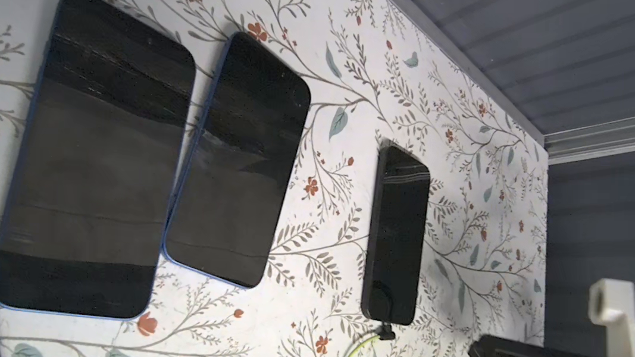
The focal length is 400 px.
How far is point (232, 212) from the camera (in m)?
0.25
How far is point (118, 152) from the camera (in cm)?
20.6
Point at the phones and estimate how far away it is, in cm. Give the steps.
Position in the image: (95, 158)
Edge pixels: (63, 312), (132, 18)
Size in the image = sqrt((132 - 63)**2 + (312 - 18)**2) = 302 px
True size ~ 14.5 cm
Distance = focal length * true size / size in the image = 400 * 14.5 / 302 = 19.2 cm
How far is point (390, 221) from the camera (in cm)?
35.5
